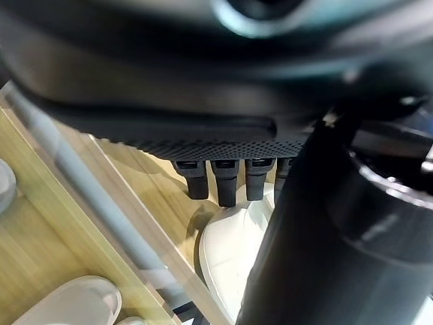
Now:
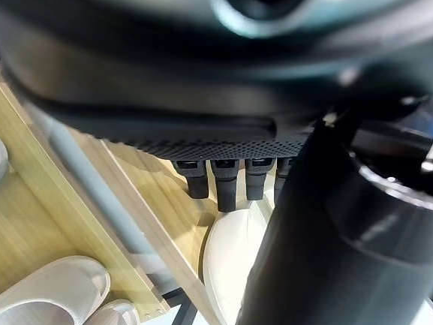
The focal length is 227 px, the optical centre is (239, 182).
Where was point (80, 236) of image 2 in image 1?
[90, 256]
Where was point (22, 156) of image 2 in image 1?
[29, 180]
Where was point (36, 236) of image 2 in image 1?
[46, 258]
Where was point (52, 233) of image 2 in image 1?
[62, 255]
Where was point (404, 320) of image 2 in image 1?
on the gripper
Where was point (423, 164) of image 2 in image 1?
on the gripper
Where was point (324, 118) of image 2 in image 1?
on the gripper
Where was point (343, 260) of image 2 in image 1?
on the gripper
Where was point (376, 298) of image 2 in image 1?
on the gripper
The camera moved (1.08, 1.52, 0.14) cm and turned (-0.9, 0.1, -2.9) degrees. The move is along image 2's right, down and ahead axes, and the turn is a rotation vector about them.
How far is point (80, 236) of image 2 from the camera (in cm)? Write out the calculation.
Same point in image 1: (90, 256)
Lens distortion: small
With the camera's turn undone = (90, 256) rotated by (0.9, -0.1, 2.9) degrees = (87, 245)
Disparity in y = 245 − 236 = 9 px, too small to triangulate
Depth by eye ≈ 41.0 cm
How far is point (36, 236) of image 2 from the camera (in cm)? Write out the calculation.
Same point in image 1: (46, 258)
Lens distortion: small
With the camera's turn undone = (46, 258) rotated by (0.9, -0.1, 2.9) degrees = (43, 244)
Disparity in y = 244 − 236 = 8 px, too small to triangulate
Depth by eye ≈ 37.9 cm
